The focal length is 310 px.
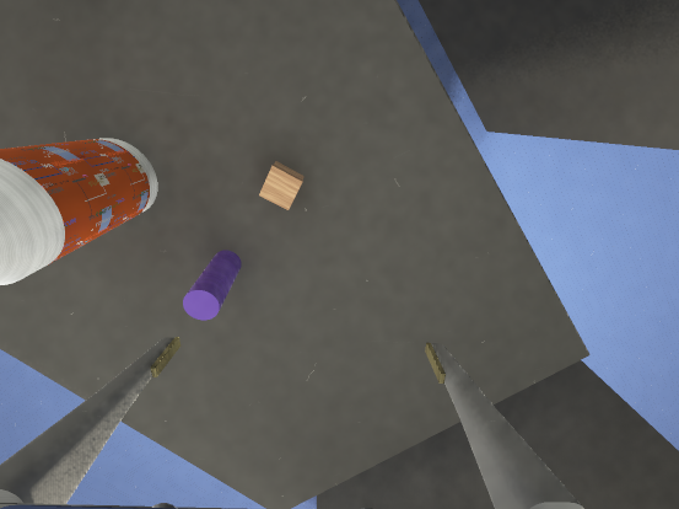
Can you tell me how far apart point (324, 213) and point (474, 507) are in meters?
0.476

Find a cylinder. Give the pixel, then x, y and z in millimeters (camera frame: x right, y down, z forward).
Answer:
(213, 285), at (-101, 25, 247)

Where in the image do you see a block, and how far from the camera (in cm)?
[281, 185], 26.0 cm

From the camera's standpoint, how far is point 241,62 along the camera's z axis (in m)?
0.248

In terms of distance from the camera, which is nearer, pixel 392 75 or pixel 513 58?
pixel 392 75

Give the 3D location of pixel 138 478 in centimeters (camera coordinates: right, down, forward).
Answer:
(-126.0, 140.3, 187.1)

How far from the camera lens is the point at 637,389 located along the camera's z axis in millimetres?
1794

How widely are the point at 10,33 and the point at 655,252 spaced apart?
2.050 metres

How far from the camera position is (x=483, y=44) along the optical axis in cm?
86.9

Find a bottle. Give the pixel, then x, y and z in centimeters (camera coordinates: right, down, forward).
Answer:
[33,205], at (-15.6, -2.5, 15.6)

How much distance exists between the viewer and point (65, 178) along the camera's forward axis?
181 mm

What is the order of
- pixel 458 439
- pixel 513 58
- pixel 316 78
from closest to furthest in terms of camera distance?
pixel 316 78 < pixel 458 439 < pixel 513 58

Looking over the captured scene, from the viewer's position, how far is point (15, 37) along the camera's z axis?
232 millimetres

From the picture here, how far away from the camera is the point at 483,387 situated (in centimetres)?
40.6

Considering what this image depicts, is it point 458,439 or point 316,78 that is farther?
point 458,439

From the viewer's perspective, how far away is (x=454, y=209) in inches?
12.09

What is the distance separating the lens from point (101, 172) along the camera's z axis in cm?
21.1

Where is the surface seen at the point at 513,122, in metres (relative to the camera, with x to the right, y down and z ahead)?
(0.526, -0.398, 0.981)

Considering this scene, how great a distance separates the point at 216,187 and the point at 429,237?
208 millimetres

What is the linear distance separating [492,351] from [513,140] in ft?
3.578
